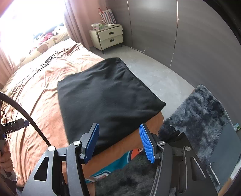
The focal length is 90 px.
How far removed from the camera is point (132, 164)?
2.066 ft

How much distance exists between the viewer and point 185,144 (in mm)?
566

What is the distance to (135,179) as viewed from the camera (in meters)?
0.55
